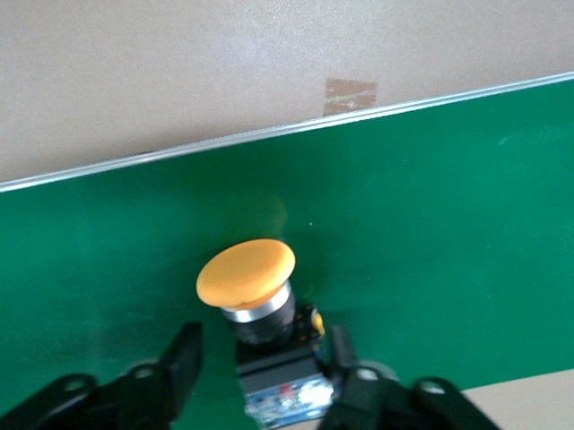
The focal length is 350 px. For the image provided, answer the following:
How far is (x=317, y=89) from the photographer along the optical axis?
194 millimetres

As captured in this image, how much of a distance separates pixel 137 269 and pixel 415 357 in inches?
5.42

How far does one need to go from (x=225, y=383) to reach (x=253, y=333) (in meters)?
0.05

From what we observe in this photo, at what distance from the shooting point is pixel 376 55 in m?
0.19

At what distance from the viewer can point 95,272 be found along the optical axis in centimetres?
14.4

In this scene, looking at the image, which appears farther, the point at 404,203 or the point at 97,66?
the point at 97,66

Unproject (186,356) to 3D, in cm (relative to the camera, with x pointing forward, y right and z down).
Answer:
(13.7, -4.1, 5.6)

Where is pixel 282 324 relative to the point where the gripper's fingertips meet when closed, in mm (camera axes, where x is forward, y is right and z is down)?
(-27, 8, -17)

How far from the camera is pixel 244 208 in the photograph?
140mm

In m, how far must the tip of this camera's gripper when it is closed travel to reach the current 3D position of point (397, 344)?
0.06

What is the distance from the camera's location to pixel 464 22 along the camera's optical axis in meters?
0.19

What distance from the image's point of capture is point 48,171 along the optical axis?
0.20m

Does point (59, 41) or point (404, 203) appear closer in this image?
point (404, 203)

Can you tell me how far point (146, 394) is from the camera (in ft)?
0.34

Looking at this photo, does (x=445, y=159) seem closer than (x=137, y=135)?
Yes

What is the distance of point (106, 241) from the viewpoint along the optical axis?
140mm

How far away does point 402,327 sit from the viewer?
6.49 inches

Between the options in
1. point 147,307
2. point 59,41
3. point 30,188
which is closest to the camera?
point 30,188

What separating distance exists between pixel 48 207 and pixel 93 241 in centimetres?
2.1

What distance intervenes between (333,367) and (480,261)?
82mm

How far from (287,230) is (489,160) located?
87 millimetres

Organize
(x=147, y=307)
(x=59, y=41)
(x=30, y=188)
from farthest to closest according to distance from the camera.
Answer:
(x=59, y=41)
(x=147, y=307)
(x=30, y=188)

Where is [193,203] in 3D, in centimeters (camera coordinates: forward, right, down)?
(13.8, -3.8, -0.5)

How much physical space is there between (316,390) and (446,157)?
10.9cm

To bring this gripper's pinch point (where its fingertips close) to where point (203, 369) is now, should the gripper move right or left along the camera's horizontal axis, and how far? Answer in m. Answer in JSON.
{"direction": "left", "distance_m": 0.030}

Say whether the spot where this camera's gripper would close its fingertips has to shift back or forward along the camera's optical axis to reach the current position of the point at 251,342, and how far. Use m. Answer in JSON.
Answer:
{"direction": "back", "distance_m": 0.027}

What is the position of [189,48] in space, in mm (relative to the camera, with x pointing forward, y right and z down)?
(183, -53, -89)
